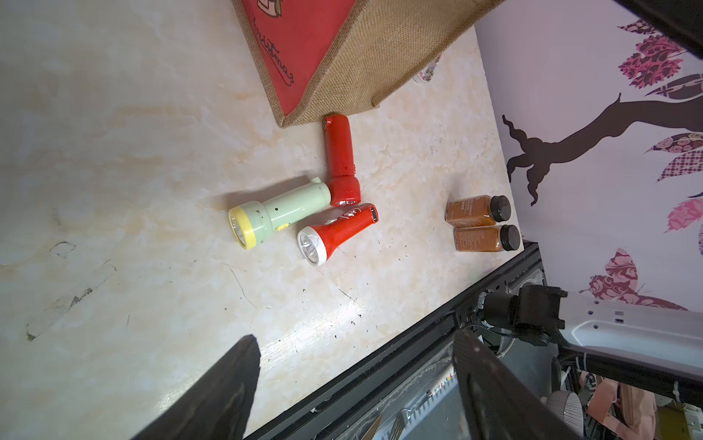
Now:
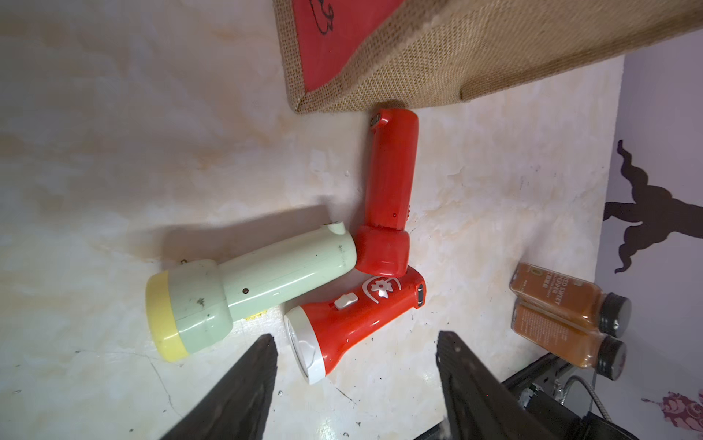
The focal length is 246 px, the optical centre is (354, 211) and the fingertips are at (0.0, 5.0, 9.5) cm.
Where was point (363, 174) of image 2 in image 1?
[325, 156]
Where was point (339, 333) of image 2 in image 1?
[329, 233]
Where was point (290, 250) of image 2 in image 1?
[294, 191]
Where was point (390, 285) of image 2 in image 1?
[354, 211]
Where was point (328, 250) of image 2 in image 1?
[313, 189]
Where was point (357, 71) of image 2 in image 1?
[307, 96]
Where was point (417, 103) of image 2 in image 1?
[346, 112]
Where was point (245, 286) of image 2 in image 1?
[276, 207]
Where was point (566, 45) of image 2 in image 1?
[403, 67]
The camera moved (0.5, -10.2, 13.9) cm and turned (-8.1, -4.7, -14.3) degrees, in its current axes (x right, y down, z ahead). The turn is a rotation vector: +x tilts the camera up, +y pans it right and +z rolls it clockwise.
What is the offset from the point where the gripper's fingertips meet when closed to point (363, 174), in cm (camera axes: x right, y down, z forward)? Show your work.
Same point in image 1: (325, 156)
Lens distortion: small
Corrected for the turn = (325, 156) rotated by (8.1, 4.7, 14.3) degrees = (364, 115)
Parallax in y = 115 - 174 = -59 px
Pixels from centre = 115 - 211 = -96 px
Depth = (focal length * move down - pixels from centre * move ahead) / parallax = (246 * (-10.2) - (-96) * 13.9) / (-59) = (-2509.2 - (-1334.4)) / (-59) = -1174.8 / (-59) = 19.9 cm
Right of the camera ≈ 0.7 cm
Down from the camera ≈ -2.8 cm
Offset = (right, down, depth) - fingertips = (0.7, -2.8, 19.9) - (0.0, 5.0, 9.5) = (0.7, -7.8, 10.4) cm
Between the fingers? no
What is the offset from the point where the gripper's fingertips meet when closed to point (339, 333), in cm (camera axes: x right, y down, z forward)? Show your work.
Same point in image 1: (329, 233)
Lens distortion: small
Corrected for the turn = (329, 233) rotated by (8.1, 4.7, 14.3) degrees = (349, 194)
Parallax in y = 194 - 333 = -139 px
Pixels from centre = 194 - 211 = -17 px
Depth = (focal length * move down - pixels from centre * move ahead) / parallax = (246 * (-10.2) - (-17) * 13.9) / (-139) = (-2509.2 - (-236.3)) / (-139) = -2272.9 / (-139) = 16.4 cm
Right of the camera ≈ -1.0 cm
Down from the camera ≈ 7.6 cm
Offset = (right, down, depth) - fingertips = (-1.0, 7.6, 16.4) - (0.0, 5.0, 9.5) = (-1.0, 2.6, 6.9) cm
Between the fingers? no
